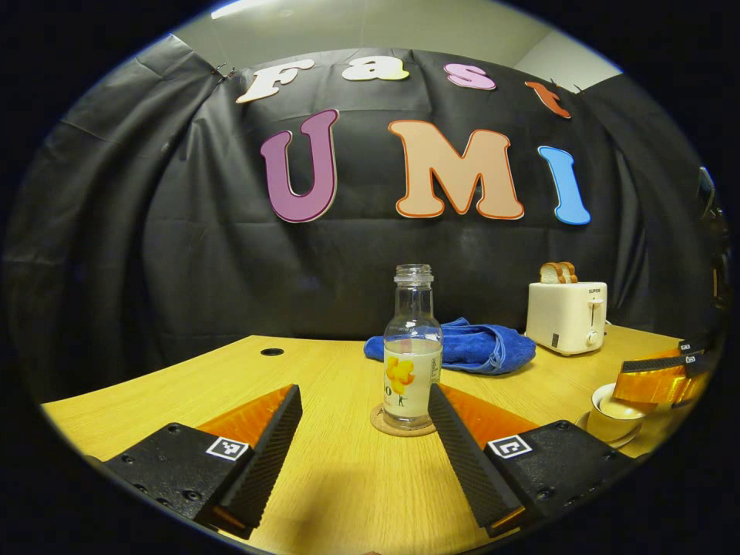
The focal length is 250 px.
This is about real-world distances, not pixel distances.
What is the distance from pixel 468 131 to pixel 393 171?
276 millimetres

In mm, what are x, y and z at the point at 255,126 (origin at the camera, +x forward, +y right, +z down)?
(584, -360, -550)

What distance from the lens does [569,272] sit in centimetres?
41.4

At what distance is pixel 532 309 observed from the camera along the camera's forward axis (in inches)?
20.01

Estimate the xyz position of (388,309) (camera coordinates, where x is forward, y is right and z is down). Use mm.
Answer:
(589, 46, 88)

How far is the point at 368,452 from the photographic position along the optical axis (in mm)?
177

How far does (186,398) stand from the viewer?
0.234 m

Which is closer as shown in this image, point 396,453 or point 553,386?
point 396,453

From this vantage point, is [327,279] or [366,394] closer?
[366,394]

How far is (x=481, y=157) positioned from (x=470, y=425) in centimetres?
68.7

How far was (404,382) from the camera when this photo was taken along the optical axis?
208mm

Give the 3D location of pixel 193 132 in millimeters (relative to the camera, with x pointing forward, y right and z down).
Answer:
(546, -613, -583)

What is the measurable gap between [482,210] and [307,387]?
1.915ft

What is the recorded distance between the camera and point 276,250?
61.0cm

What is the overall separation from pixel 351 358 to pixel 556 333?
42.9cm

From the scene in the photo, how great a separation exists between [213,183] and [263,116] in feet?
0.978

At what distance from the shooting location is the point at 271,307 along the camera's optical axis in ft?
2.036

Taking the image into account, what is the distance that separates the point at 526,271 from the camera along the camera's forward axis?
54.3 cm

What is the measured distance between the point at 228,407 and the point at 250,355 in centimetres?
24.4

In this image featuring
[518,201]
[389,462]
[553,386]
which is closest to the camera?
[389,462]

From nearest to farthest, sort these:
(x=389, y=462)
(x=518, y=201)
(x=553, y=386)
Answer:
(x=389, y=462), (x=553, y=386), (x=518, y=201)

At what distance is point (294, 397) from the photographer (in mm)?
128
